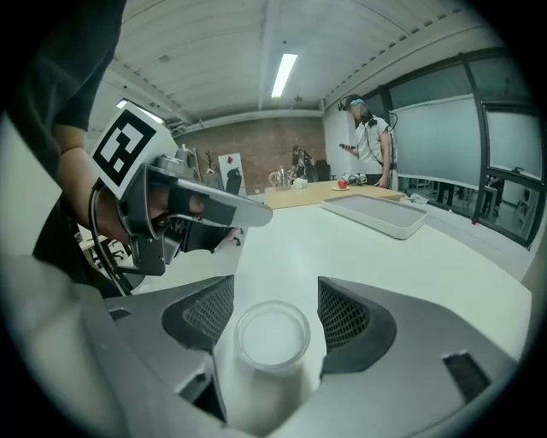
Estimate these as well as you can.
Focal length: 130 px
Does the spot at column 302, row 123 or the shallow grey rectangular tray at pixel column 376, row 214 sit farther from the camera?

The spot at column 302, row 123.

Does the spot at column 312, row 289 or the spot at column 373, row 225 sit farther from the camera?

The spot at column 373, row 225.

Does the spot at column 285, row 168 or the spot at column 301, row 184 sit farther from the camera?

The spot at column 285, row 168.

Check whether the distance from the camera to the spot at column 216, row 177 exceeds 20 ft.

No.

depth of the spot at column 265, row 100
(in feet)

~8.7 ft.

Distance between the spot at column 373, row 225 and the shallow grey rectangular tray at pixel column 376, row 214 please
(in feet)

~0.3 ft.

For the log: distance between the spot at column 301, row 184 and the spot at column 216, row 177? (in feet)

~8.1 ft.

